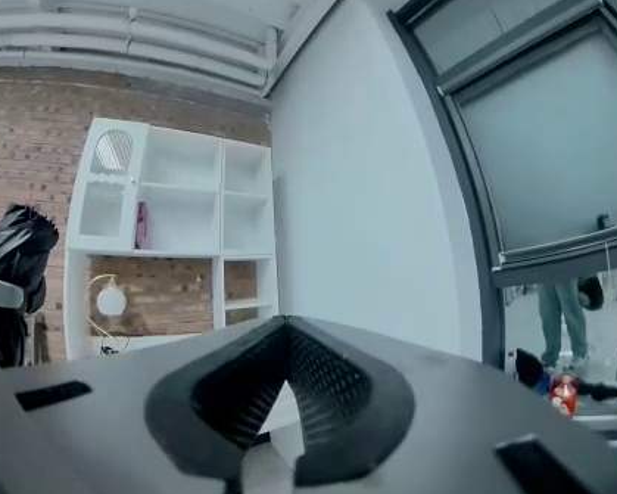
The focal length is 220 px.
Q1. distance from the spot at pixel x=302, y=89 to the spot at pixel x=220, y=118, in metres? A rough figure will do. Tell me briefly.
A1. 0.7m

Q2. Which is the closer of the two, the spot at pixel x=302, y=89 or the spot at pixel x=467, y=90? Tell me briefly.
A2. Going with the spot at pixel x=467, y=90.

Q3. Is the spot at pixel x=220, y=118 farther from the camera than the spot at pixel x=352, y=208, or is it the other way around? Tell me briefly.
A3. The spot at pixel x=220, y=118, I'd say.

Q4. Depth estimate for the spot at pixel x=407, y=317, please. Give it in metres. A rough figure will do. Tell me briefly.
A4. I'd say 0.8m.

